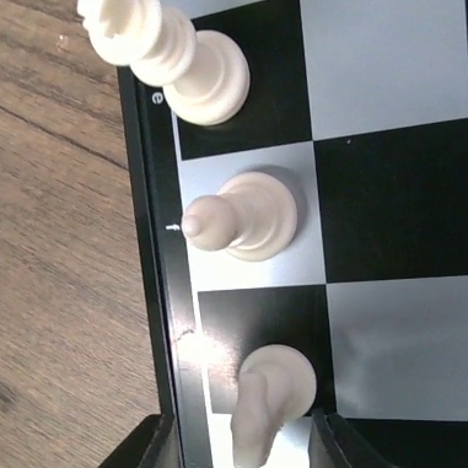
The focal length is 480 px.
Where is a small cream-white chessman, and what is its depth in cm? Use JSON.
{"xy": [194, 65], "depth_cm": 9.2}
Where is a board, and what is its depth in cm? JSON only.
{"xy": [440, 118], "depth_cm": 9.6}
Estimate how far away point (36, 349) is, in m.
0.16
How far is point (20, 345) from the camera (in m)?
0.16
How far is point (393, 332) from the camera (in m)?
0.10
